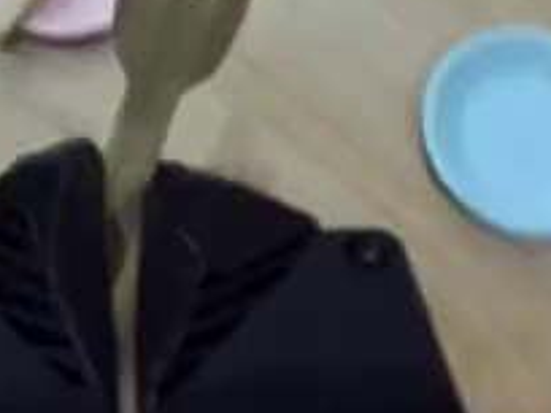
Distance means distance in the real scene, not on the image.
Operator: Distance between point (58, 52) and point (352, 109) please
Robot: Around 4.5 in
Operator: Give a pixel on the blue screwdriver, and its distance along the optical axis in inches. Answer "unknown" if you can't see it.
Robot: unknown
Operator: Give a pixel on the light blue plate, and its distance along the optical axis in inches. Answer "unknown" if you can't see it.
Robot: (530, 128), 15.4 in
